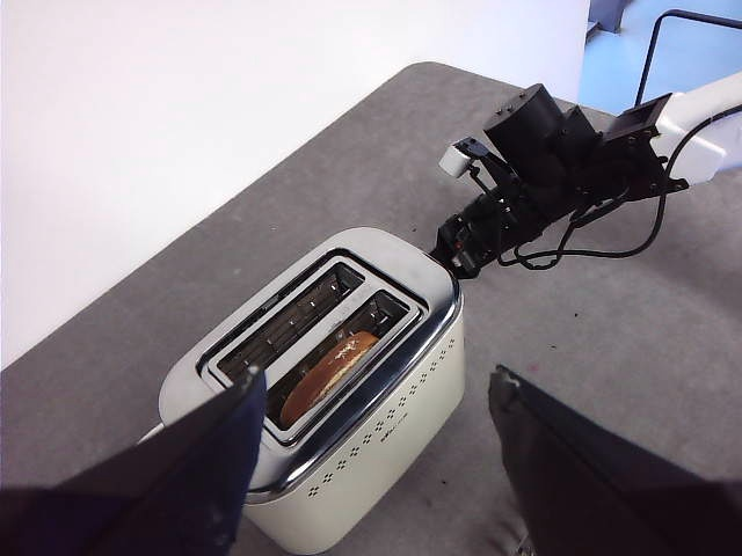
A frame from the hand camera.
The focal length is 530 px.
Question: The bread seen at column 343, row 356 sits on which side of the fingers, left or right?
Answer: left

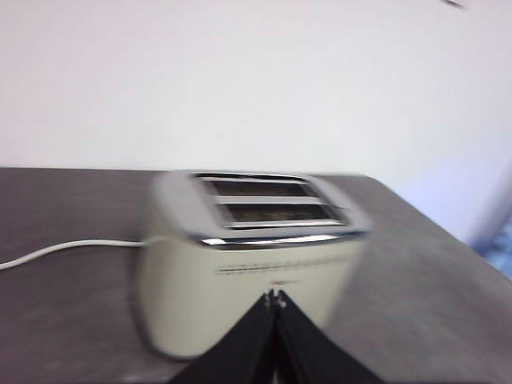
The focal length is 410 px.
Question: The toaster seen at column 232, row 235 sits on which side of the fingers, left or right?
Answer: left

